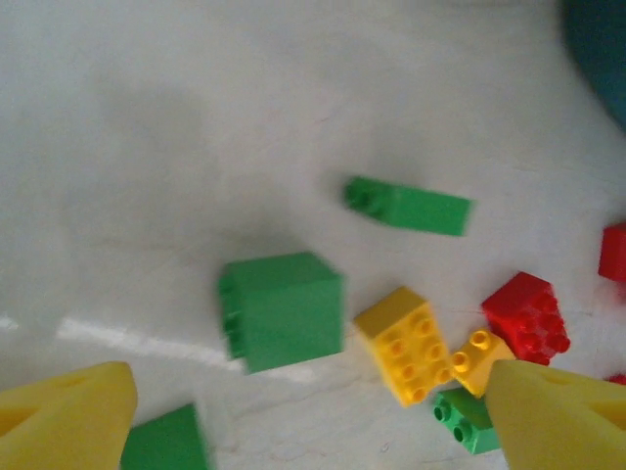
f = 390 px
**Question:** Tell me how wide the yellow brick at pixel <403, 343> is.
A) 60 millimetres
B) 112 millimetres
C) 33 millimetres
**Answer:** C

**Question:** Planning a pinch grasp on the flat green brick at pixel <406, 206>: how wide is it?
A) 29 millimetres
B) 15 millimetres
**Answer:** B

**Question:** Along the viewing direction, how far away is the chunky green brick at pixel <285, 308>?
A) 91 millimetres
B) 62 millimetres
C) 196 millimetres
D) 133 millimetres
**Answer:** D

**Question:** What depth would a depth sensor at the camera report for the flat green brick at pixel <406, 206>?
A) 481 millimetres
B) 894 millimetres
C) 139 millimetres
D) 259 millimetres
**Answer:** C

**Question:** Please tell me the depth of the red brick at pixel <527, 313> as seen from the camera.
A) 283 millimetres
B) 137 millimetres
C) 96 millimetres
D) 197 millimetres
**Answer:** D

